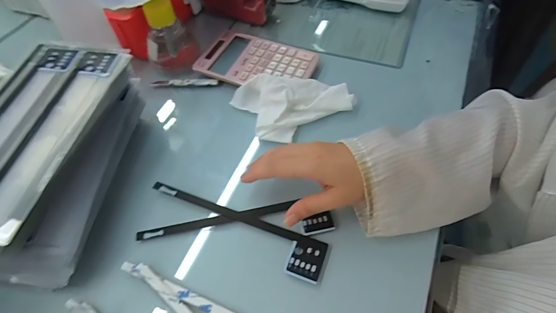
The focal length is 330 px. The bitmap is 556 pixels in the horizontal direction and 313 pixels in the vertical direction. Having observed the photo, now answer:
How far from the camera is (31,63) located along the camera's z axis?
0.387 meters

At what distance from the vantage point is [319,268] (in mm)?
344

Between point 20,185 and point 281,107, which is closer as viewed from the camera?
point 20,185

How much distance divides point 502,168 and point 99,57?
1.556 feet

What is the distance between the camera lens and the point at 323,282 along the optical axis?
33.8 centimetres

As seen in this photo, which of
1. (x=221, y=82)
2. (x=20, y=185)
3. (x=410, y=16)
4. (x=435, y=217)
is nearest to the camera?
(x=20, y=185)

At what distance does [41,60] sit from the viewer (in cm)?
38.7

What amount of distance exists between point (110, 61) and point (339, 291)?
0.363 m

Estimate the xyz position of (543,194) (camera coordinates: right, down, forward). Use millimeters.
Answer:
(257, 37, 318)

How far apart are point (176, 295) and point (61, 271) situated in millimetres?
114

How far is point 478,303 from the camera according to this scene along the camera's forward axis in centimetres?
32.4

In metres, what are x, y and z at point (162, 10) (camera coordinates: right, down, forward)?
(-0.165, -0.208, 0.471)

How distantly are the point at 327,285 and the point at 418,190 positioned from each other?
0.431 ft

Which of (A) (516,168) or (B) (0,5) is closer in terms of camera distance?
(A) (516,168)

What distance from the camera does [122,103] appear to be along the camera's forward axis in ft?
1.385

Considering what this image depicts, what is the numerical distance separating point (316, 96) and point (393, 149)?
178mm

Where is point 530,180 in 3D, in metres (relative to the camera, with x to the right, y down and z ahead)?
(0.260, 0.025, 0.339)

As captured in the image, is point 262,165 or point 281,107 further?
point 281,107

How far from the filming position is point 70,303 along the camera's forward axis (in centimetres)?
33.0

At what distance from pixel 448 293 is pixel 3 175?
47.5cm

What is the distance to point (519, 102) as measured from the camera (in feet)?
1.175

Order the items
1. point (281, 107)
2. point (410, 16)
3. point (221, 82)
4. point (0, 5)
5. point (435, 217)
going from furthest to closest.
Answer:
point (0, 5), point (410, 16), point (221, 82), point (281, 107), point (435, 217)

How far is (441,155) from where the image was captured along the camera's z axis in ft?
1.047
